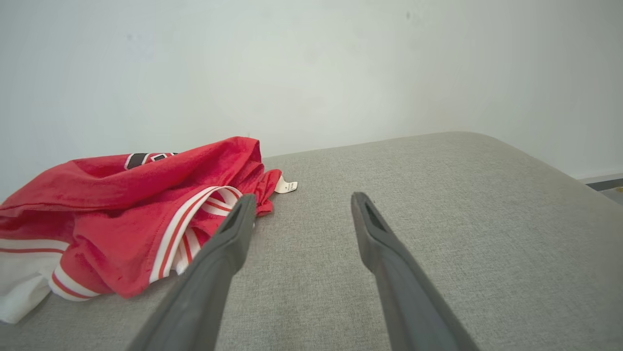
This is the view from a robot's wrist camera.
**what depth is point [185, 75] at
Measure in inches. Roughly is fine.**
20 in

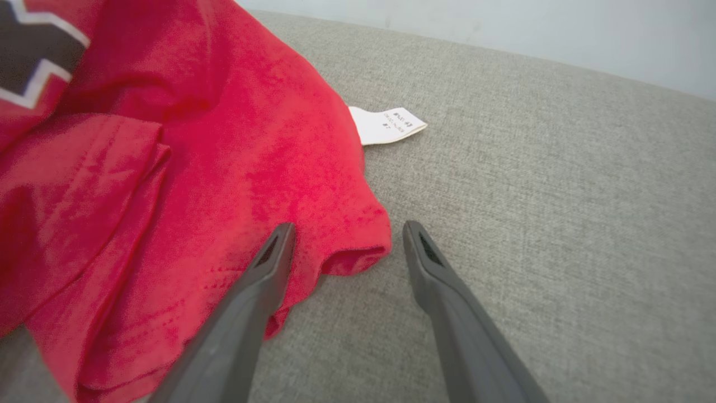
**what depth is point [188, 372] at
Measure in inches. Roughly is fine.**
2 in

